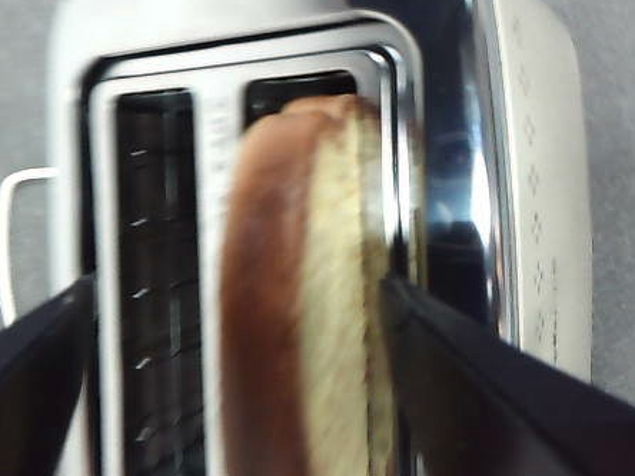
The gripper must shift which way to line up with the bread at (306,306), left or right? right
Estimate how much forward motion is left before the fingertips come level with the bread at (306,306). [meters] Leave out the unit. 0.015
